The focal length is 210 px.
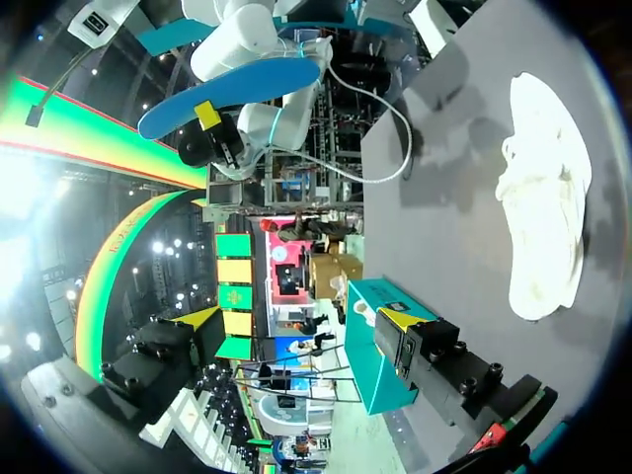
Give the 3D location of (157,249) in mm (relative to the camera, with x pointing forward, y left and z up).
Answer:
(4631, 4153, -354)

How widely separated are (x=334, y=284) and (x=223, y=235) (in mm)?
5133

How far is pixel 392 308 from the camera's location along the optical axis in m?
0.473

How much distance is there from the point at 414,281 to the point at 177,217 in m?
6.622

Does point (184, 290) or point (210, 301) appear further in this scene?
point (210, 301)

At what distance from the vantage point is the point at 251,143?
1.338 feet

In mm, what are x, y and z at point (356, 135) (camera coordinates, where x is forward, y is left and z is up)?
(2477, -629, 1323)

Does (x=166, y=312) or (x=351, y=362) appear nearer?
(x=351, y=362)

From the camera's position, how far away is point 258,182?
2554 millimetres

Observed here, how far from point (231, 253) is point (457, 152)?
23.907 ft

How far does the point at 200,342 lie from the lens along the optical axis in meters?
0.072

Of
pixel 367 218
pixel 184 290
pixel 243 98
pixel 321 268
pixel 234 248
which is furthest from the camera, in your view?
pixel 234 248

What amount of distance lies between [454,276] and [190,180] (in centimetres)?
603.9

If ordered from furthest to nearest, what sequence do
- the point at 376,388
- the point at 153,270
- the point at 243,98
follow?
the point at 153,270 > the point at 376,388 > the point at 243,98

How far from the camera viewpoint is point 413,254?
0.528 m

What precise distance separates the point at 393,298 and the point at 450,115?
48.9 centimetres

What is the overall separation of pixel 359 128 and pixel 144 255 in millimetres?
5572

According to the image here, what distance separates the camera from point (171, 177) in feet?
14.380

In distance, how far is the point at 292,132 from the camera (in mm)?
384

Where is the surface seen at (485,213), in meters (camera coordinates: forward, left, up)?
(0.262, -0.302, 0.039)

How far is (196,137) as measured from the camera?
0.934 ft

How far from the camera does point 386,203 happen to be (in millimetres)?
702

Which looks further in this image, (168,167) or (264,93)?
(168,167)
